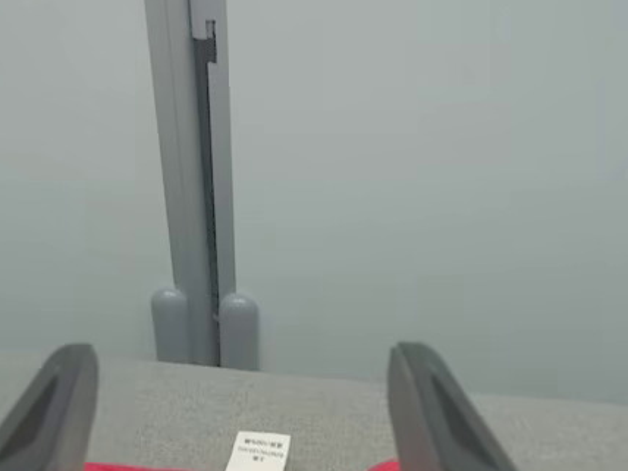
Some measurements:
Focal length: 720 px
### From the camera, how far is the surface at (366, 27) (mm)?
592 mm

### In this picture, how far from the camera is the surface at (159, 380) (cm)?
40.2 cm

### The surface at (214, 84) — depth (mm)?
628 mm

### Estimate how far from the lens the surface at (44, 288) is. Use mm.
745 mm

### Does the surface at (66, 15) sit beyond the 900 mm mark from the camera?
No

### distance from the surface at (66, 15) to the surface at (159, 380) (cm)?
36.4 cm

